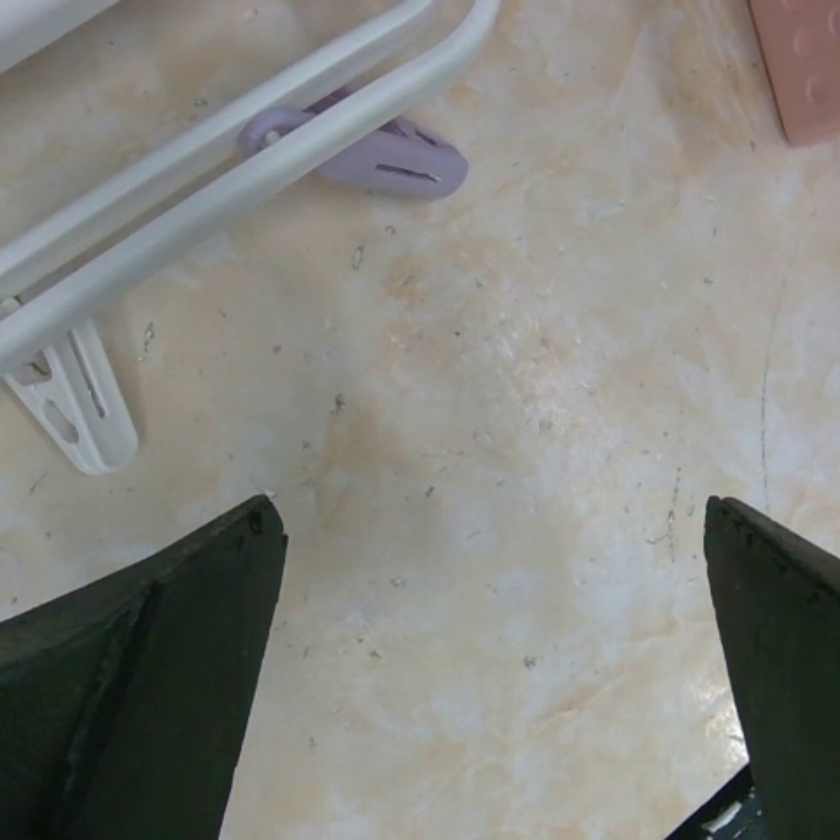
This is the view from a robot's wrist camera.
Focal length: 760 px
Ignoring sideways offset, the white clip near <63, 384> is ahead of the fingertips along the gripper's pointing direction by 4.5 cm.
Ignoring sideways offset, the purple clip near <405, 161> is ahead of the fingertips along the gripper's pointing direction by 10.6 cm.
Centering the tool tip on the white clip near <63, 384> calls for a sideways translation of 10.6 cm to the left.
